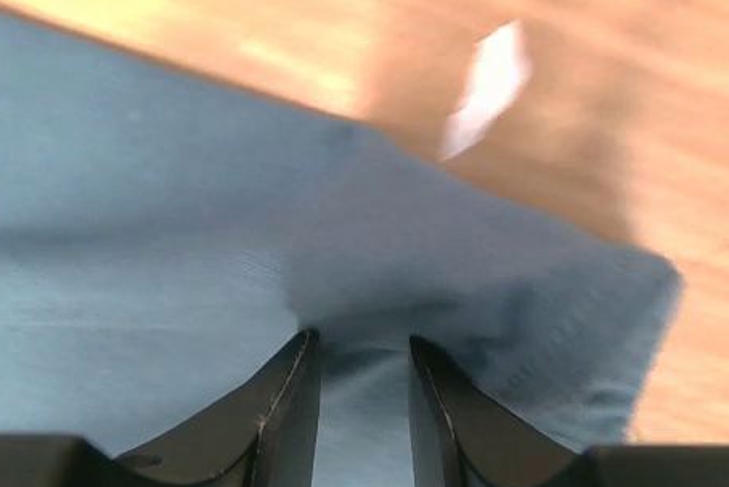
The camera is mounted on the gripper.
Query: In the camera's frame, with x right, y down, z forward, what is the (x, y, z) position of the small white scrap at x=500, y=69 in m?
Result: (0.027, -0.043, 0.133)
